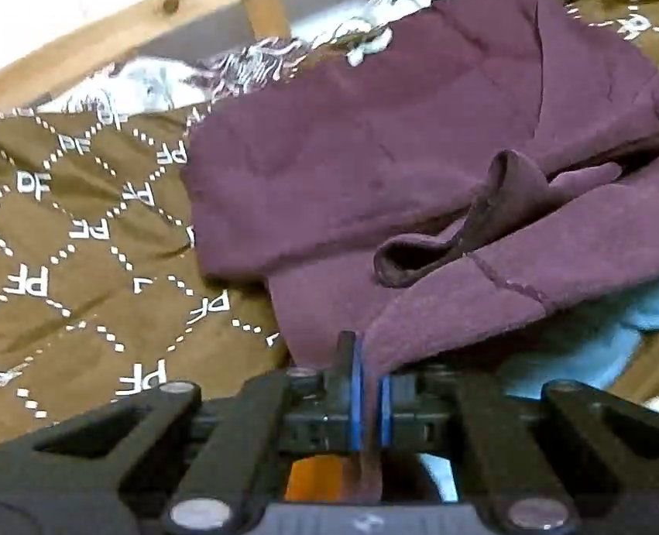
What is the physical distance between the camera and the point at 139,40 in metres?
0.620

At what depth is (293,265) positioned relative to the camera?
41.4cm

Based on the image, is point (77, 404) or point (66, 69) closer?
point (77, 404)

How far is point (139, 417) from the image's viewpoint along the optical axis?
0.298 feet

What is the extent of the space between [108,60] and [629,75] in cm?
56.4

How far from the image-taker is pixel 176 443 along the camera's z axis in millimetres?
88

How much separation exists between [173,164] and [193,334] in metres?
0.213

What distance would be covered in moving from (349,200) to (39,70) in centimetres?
42.7

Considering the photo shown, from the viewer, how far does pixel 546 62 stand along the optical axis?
0.462m

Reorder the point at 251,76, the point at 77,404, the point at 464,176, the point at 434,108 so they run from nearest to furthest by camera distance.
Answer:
the point at 77,404 → the point at 464,176 → the point at 434,108 → the point at 251,76

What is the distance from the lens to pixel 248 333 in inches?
15.52

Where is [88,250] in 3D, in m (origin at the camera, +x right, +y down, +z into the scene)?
(-0.193, -0.010, 0.432)

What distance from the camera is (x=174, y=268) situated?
0.444 meters

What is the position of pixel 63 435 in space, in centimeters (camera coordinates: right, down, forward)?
(-4.2, 2.7, 8.1)

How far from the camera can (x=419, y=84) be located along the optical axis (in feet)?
1.645

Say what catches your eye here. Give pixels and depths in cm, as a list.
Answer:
- white patterned sheet (149,81): 61.3 cm
- brown blanket (56,228): 43.0 cm

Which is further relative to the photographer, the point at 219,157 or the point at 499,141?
the point at 219,157

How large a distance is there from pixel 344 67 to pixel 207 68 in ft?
0.706
